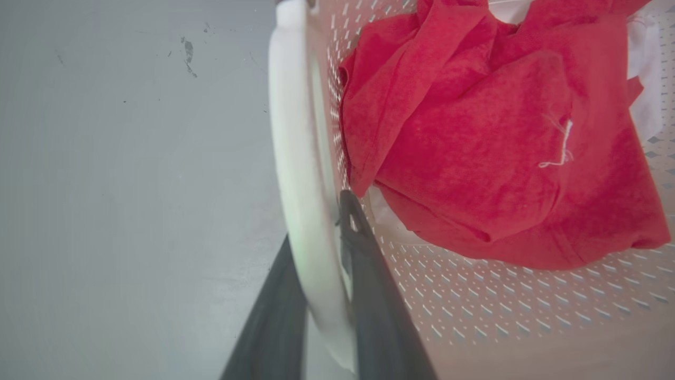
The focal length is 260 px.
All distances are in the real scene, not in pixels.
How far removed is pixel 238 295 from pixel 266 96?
0.204 m

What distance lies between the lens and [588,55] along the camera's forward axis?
0.165 metres

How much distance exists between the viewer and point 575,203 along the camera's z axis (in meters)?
0.181

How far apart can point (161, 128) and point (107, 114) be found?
0.211 ft

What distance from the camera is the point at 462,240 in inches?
7.77

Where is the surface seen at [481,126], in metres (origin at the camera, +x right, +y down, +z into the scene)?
(0.093, -0.041, 0.165)

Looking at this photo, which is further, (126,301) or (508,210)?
(126,301)

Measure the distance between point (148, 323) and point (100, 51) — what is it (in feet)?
0.980

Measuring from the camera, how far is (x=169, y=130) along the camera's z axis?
0.252 m

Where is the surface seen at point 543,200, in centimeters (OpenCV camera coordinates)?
(13.5, 0.7, 16.7)

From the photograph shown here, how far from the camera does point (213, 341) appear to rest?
284 mm

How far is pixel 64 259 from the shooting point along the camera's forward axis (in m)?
0.286

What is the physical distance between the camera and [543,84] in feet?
0.527

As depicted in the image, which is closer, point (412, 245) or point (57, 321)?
point (412, 245)

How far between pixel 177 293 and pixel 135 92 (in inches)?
8.46

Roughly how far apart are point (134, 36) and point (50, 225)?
0.237 meters

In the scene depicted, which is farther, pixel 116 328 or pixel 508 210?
pixel 116 328

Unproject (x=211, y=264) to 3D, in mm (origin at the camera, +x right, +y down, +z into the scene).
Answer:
(-132, 78, 269)

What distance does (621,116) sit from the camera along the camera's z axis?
166 mm

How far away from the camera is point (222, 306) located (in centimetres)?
27.6

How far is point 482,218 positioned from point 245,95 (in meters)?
0.222
